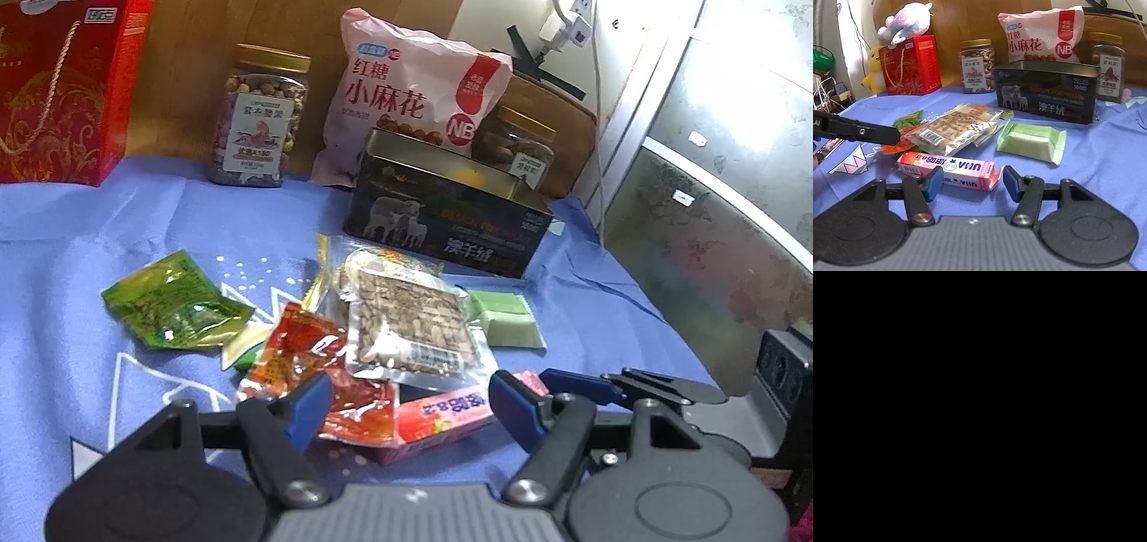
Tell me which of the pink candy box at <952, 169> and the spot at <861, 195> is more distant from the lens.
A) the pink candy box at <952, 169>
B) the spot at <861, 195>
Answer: A)
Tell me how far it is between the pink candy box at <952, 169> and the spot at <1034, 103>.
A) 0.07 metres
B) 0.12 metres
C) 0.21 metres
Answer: C)
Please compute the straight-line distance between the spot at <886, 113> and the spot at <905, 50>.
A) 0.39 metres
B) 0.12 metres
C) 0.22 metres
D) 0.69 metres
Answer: C)
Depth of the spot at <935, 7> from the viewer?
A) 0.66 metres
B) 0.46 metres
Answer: B)
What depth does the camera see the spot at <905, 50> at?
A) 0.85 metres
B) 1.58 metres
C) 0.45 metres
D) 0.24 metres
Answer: C)
